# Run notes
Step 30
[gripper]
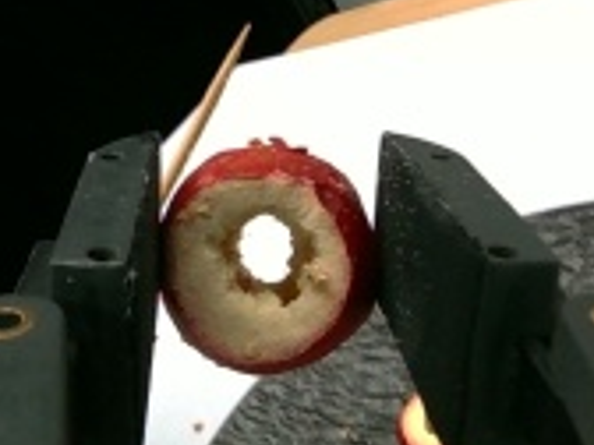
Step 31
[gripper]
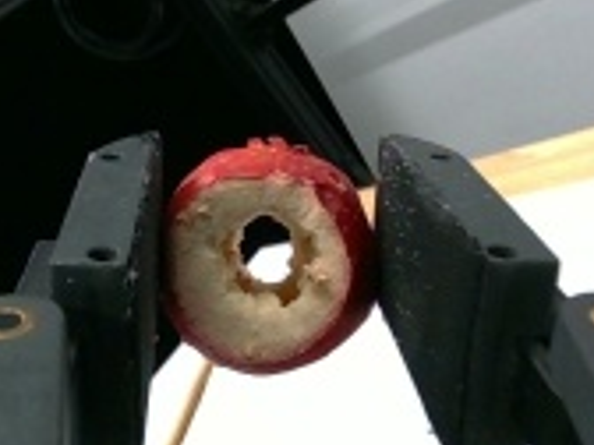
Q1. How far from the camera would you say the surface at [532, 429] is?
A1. 3.0 in

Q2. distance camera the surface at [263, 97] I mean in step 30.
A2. 22.1 in

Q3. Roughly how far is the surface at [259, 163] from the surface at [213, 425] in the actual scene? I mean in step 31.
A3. 15.6 in

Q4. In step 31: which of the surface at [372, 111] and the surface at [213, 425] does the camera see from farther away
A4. the surface at [372, 111]

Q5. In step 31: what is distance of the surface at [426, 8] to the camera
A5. 65.4 in

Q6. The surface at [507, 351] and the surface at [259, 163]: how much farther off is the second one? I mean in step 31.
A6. 0.9 in

